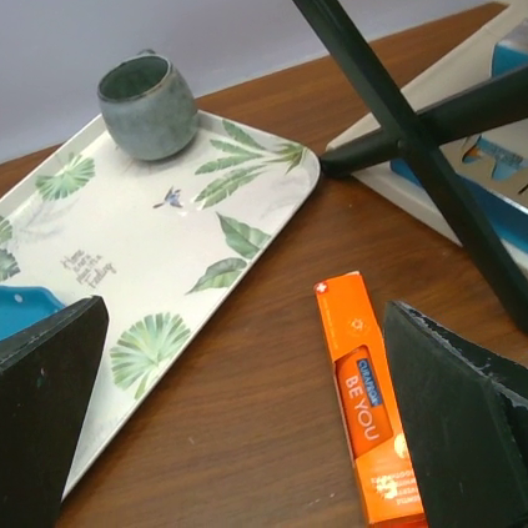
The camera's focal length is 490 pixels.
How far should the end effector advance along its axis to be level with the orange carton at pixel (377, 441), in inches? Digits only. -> 0.8
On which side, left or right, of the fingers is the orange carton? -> right
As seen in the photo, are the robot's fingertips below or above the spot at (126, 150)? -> below
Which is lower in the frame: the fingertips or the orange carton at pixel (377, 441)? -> the orange carton at pixel (377, 441)
